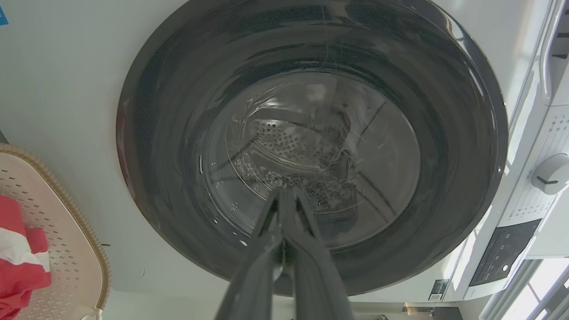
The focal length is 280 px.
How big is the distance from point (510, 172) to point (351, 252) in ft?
0.829

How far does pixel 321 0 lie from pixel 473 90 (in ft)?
0.574

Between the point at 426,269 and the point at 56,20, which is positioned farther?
the point at 426,269

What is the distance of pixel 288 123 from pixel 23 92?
336mm

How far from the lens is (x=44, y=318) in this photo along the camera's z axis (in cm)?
37.4

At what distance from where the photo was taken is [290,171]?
417 mm

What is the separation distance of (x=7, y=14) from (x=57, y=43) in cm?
6.2

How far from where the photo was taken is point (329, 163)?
0.406 m

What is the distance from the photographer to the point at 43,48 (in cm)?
31.1

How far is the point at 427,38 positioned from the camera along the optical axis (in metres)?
0.267

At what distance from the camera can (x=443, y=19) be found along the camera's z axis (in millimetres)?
263

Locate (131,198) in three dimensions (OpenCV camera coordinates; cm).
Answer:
(-22.7, 5.6, 40.4)

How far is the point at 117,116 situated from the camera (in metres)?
0.327

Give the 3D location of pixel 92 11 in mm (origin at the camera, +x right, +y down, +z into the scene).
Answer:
(-199, -154, 290)

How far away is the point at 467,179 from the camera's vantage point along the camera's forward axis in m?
0.328

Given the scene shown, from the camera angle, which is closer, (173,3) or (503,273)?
(173,3)

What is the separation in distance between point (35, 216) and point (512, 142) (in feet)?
2.077

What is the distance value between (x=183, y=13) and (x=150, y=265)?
417 millimetres

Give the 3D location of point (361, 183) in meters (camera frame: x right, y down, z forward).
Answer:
(0.114, 0.034, 0.410)

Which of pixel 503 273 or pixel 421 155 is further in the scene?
pixel 503 273

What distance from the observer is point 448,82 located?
0.278 m
